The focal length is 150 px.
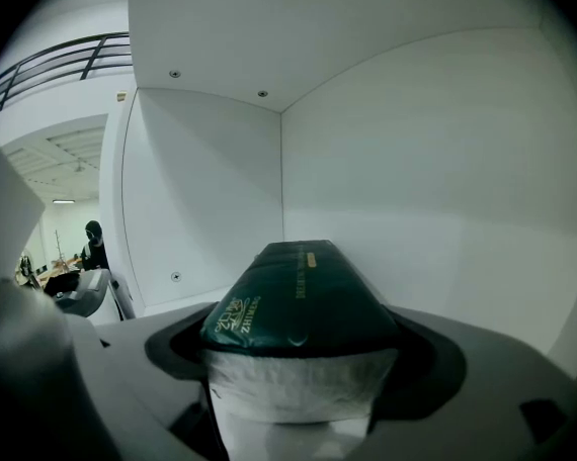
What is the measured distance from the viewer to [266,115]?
0.230 m

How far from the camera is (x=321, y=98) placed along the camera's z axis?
0.554 feet

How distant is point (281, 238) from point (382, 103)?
24.1 cm

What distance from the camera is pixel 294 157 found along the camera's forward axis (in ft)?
0.757

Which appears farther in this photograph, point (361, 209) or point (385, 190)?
point (361, 209)

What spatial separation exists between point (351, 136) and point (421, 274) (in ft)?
0.524

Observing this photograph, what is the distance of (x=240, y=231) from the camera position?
0.756 feet

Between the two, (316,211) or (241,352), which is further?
(316,211)

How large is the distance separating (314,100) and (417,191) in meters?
0.186

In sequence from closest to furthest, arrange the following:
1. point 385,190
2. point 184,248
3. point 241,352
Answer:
point 241,352 < point 385,190 < point 184,248

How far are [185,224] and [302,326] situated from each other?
188mm

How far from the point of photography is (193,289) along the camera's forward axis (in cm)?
19.4

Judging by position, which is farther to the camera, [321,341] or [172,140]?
[172,140]

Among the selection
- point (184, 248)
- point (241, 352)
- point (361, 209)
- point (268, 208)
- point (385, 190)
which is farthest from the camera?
point (268, 208)

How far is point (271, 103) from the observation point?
0.701 ft

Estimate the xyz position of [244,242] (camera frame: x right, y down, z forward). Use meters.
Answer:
(-0.069, 0.018, 0.236)

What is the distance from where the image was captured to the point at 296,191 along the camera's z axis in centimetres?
23.8

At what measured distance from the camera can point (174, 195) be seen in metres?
0.172

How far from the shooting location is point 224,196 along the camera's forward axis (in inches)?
8.32

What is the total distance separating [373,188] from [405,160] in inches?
1.64

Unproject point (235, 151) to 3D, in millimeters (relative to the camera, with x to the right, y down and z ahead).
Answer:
(-81, -120, 212)

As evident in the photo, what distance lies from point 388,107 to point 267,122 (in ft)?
0.635

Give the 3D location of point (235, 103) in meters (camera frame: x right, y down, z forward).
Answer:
(-0.086, -0.200, 0.197)
